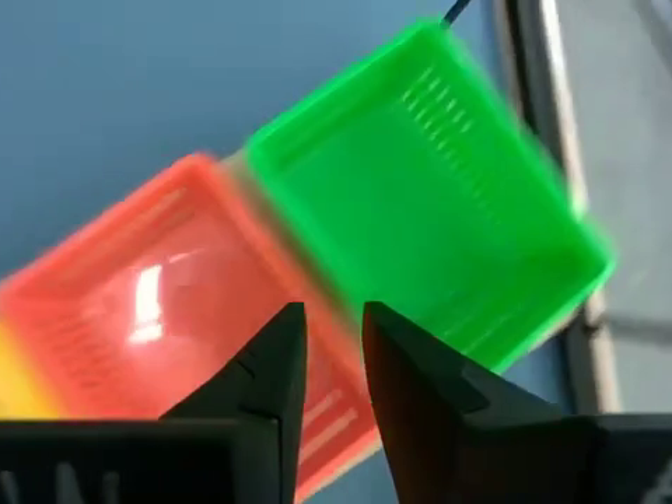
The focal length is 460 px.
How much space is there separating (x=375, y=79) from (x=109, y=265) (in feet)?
0.58

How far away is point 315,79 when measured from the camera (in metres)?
0.32

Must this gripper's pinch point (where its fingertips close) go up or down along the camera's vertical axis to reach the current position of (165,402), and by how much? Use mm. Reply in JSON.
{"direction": "down", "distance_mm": 65}

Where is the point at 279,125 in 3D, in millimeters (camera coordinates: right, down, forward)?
(-27, -61, 217)

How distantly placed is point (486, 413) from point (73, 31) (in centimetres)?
34.3

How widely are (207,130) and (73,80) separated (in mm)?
93

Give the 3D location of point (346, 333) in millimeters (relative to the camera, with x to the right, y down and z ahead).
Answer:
(5, 39, 219)

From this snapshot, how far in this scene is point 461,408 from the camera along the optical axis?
6.2 cm

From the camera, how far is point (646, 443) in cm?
3.6

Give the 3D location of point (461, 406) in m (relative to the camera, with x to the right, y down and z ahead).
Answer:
(0.017, 0.021, 0.063)

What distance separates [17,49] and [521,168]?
0.32 m

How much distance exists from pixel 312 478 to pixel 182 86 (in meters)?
0.25

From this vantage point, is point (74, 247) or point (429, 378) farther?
point (74, 247)

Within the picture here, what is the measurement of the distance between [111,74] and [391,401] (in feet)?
0.98

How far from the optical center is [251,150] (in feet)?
0.70

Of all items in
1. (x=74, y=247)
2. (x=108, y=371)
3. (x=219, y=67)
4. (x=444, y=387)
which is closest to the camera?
(x=444, y=387)

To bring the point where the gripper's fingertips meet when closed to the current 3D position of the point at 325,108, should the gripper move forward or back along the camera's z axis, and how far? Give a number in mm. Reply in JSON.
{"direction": "forward", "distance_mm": 130}

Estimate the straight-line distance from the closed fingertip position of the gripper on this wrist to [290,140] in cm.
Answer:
15.6

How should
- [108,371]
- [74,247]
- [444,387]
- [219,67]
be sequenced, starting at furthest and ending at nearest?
[219,67], [108,371], [74,247], [444,387]

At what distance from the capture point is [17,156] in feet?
0.90

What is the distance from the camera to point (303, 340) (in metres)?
0.09

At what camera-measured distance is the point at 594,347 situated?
34.0 cm

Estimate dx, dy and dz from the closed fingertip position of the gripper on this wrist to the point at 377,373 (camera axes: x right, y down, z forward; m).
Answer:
(0.006, 0.006, -0.016)

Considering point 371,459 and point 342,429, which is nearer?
point 342,429

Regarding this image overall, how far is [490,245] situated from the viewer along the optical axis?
0.30 metres

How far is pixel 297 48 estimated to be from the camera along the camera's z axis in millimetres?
318

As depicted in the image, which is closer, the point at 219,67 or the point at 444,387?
the point at 444,387
